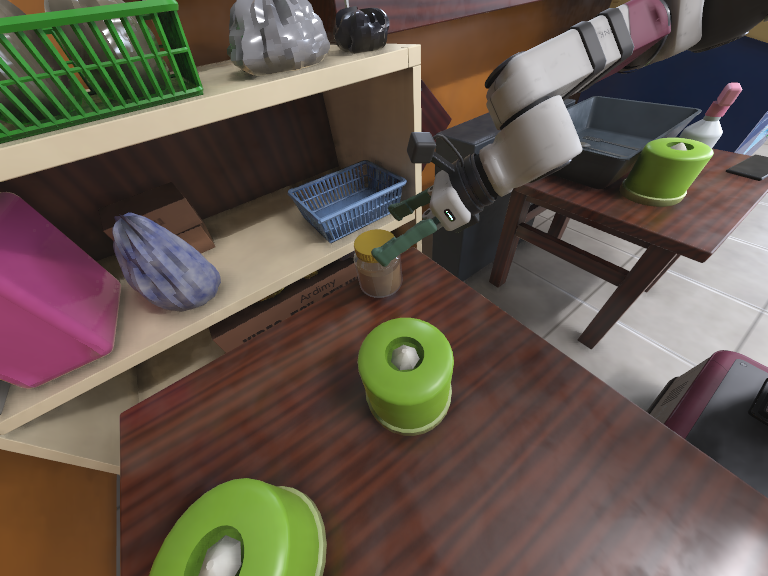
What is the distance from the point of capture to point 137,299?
628 millimetres

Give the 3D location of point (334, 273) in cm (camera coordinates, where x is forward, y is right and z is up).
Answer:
(82.5, -15.0, 4.4)

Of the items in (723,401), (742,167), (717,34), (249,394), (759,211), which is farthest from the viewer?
(759,211)

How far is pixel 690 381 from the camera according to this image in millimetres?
641

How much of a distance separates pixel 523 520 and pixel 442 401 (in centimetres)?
14.8

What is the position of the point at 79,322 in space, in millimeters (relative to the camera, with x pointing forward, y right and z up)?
(474, -531, -60)

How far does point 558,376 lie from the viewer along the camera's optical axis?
0.404 meters

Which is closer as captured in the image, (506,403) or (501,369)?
(506,403)

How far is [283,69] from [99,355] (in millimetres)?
614

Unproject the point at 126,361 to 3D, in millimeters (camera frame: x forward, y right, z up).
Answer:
(521, -494, -141)

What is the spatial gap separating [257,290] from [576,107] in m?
1.144

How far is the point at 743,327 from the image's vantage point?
920 mm

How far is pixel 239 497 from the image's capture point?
248 millimetres

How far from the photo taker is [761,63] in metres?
0.863

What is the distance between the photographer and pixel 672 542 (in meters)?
0.279

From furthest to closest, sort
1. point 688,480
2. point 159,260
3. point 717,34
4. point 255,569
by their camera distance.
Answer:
point 159,260
point 688,480
point 717,34
point 255,569

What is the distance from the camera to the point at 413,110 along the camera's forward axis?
581mm

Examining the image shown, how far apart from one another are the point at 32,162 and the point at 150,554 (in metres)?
0.481

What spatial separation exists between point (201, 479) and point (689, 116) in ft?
4.675

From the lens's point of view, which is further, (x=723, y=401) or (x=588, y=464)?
(x=723, y=401)

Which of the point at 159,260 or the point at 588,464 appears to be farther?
the point at 159,260

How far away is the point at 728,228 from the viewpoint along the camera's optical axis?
0.574 metres

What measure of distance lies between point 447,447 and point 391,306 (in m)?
0.253
